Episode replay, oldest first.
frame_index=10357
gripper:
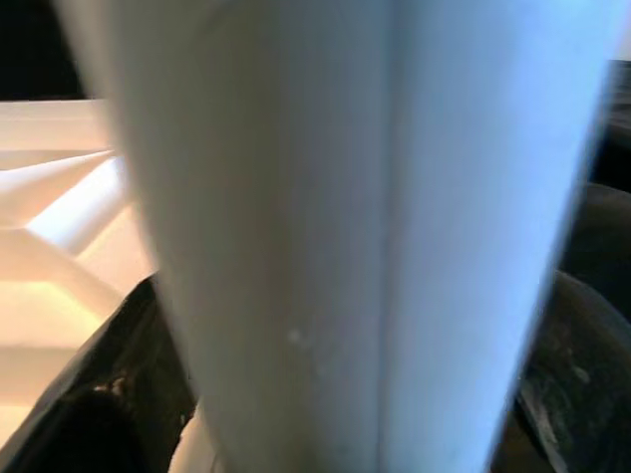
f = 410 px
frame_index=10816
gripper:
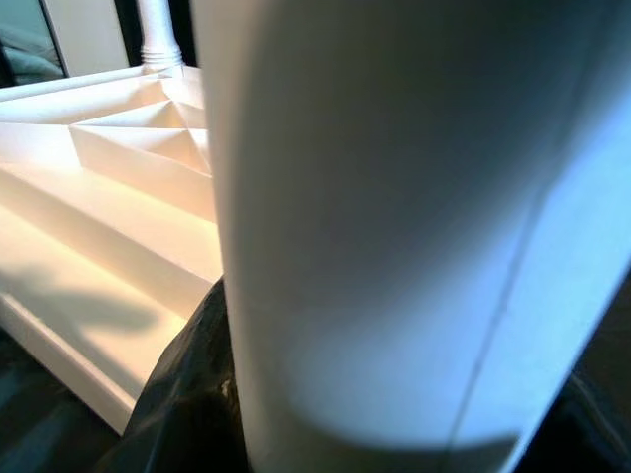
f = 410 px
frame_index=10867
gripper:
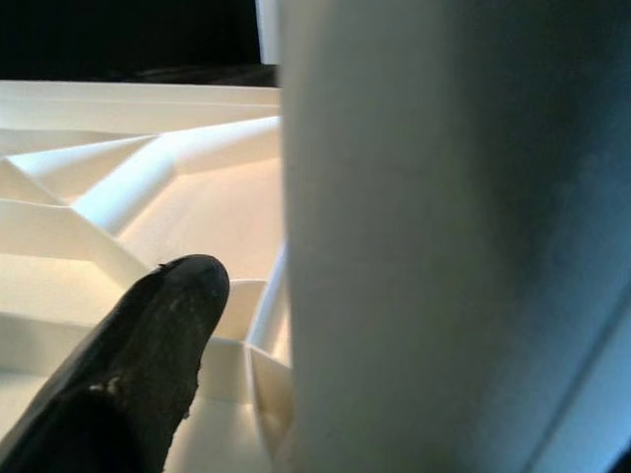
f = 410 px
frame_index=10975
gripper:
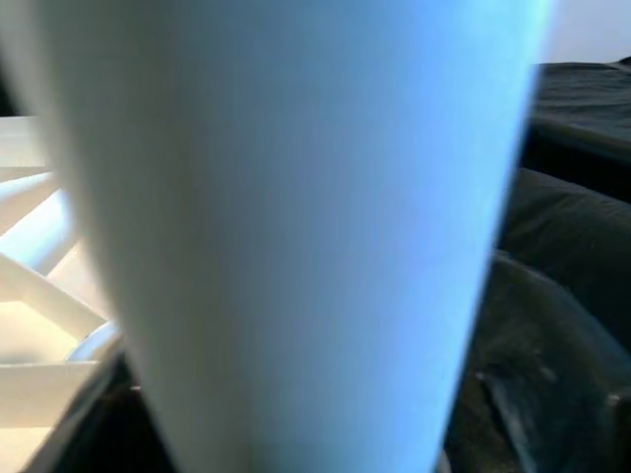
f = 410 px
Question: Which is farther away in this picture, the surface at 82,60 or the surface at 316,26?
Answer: the surface at 82,60

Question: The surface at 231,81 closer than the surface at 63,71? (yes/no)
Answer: yes

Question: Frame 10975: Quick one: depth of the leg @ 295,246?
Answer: 4.9 cm

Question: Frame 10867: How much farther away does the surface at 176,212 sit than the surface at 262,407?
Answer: 9.4 cm

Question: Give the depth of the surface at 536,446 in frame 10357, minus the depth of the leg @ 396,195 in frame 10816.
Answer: 3.1 cm

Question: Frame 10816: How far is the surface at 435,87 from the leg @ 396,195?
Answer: 1.2 cm

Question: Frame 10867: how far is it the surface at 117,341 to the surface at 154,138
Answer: 17.7 cm

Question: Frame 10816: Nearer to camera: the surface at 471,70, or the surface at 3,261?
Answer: the surface at 471,70

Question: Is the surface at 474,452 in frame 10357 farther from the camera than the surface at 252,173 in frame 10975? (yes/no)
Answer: yes

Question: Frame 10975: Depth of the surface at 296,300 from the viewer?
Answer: 5.1 cm

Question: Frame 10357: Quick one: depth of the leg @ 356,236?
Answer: 4.3 cm

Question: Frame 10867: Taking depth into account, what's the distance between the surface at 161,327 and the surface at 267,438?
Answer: 5.7 cm

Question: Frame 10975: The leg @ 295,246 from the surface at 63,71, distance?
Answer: 5.6 cm

